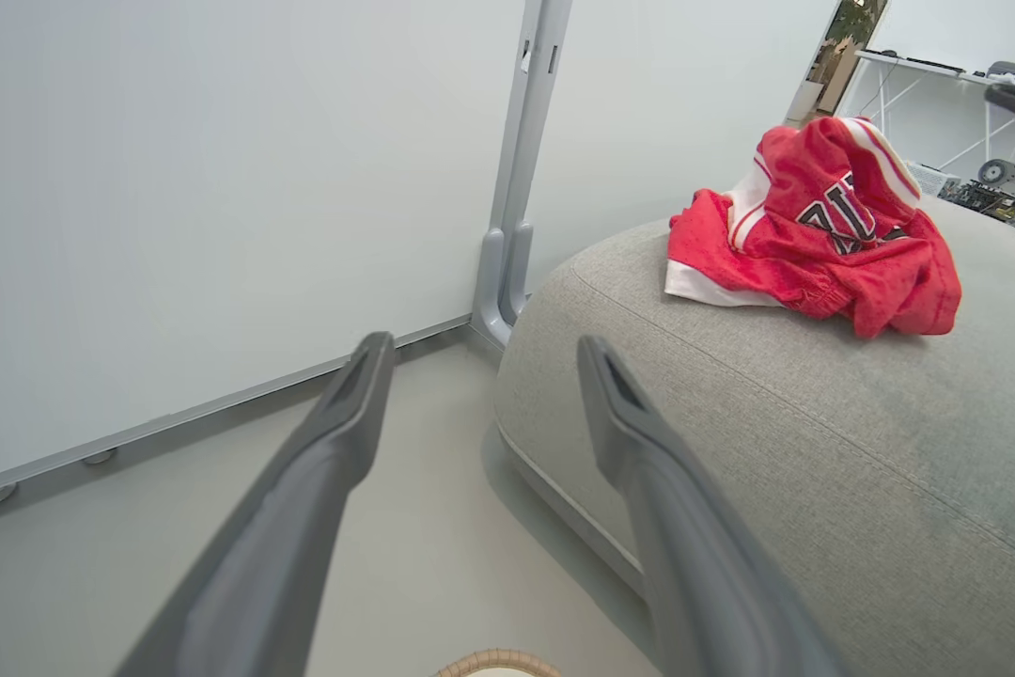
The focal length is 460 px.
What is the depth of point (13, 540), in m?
0.47
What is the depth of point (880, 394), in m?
0.32
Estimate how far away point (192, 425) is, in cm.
62.4
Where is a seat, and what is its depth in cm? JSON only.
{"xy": [809, 451], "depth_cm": 31.3}
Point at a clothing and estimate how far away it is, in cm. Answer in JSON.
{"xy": [809, 254], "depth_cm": 35.8}
